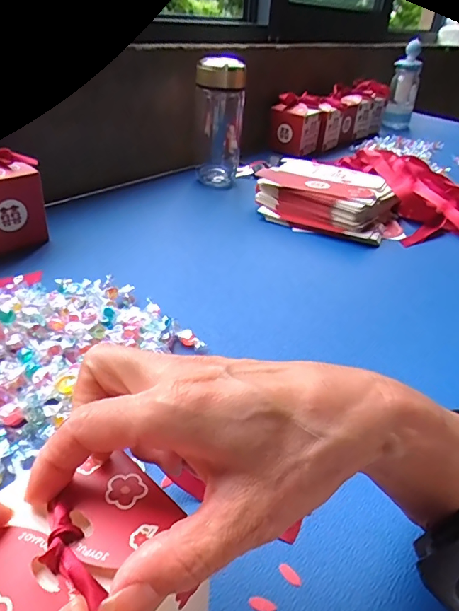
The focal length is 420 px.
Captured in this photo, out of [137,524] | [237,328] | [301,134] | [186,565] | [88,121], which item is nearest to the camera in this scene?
[186,565]

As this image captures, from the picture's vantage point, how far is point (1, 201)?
0.465 m

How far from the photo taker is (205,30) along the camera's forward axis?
1148 millimetres

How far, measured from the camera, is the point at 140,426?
5.80 inches

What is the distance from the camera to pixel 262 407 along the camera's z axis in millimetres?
148

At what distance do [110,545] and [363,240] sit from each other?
514 mm

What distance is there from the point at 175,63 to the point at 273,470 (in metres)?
0.716

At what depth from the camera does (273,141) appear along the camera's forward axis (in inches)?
37.74

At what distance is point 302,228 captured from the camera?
614mm

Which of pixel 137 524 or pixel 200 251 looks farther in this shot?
pixel 200 251

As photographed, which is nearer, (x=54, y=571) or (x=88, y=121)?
(x=54, y=571)

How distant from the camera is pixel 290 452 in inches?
5.77

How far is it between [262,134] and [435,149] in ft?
1.539

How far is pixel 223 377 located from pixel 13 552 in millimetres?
97

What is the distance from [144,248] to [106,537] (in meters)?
0.421

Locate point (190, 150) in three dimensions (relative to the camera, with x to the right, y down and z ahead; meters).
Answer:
(-0.068, -0.273, 0.741)

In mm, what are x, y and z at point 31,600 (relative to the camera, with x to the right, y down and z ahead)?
(-66, 98, 140)

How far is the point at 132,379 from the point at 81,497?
5.0 centimetres

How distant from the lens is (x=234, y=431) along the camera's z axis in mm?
144

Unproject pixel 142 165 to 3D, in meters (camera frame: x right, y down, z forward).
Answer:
(-0.147, -0.239, 0.716)

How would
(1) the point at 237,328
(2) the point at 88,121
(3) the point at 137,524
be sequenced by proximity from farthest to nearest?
(2) the point at 88,121, (1) the point at 237,328, (3) the point at 137,524

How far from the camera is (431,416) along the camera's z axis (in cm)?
16.8

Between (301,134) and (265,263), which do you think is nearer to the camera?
(265,263)
